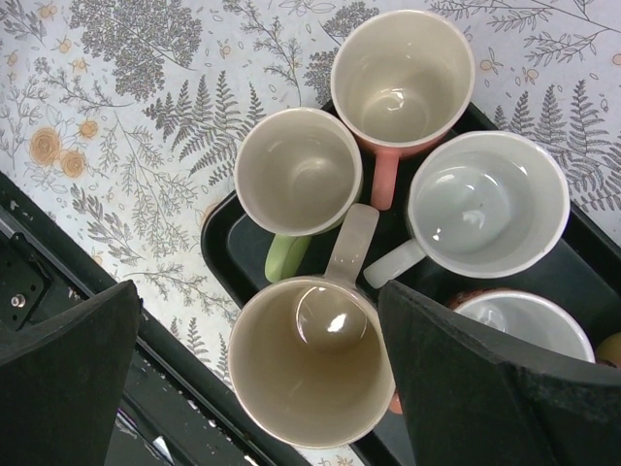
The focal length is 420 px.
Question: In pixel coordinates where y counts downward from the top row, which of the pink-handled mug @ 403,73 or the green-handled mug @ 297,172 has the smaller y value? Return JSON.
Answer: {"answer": "the pink-handled mug"}

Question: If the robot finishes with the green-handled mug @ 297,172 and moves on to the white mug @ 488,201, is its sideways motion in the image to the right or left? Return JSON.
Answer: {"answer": "right"}

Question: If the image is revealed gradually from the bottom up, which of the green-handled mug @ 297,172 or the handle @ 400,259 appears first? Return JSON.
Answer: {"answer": "the handle"}

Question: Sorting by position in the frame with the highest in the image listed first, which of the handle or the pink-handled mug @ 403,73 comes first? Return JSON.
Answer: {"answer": "the pink-handled mug"}

